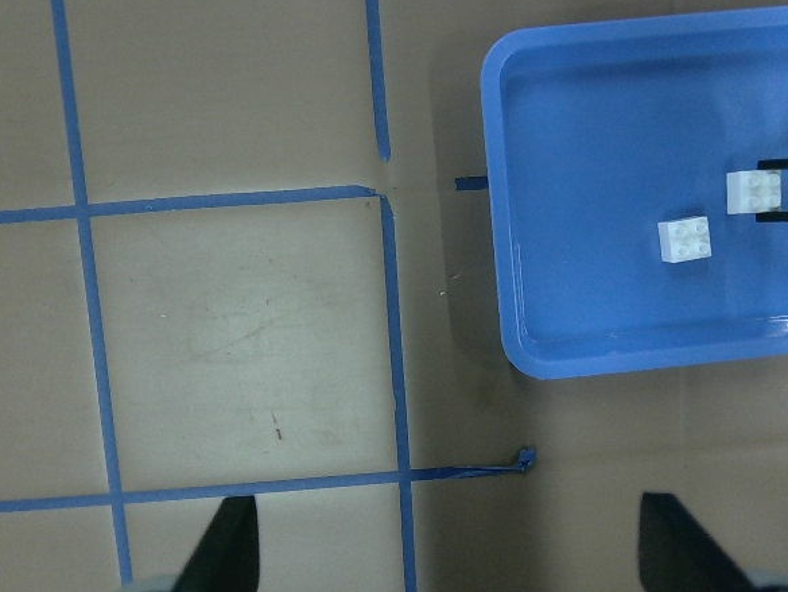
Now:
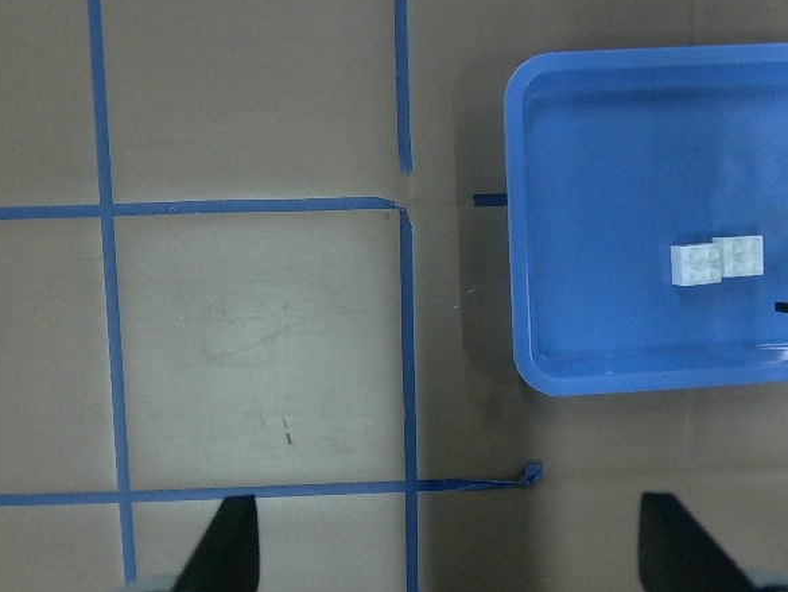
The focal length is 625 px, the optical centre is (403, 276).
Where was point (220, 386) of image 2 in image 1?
[206, 384]
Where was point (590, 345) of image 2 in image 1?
[581, 327]
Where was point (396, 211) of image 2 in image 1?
[377, 198]
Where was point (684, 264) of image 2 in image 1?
[673, 241]
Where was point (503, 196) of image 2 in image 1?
[484, 178]
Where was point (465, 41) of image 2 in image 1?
[439, 20]
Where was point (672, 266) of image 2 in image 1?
[661, 242]
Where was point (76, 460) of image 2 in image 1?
[66, 464]
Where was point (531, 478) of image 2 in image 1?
[525, 463]
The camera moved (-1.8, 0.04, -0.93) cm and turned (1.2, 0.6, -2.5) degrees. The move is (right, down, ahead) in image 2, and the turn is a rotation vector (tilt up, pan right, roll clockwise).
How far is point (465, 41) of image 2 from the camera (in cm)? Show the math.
Same point in image 1: (439, 20)
Lens distortion: small
With the camera's turn undone = (439, 20) rotated by (-1.2, -0.6, 2.5) degrees = (443, 37)
Disparity in x = 443 - 465 = -22 px
Pixels from centre = 443 - 403 = 40 px
Depth = (focal length * move right - pixels from centre * move ahead) / disparity = (625 * (-1.8) - 40 * (-0.93)) / (-22) = (-1125 - (-37.2)) / (-22) = -1087.8 / (-22) = 49.4 cm
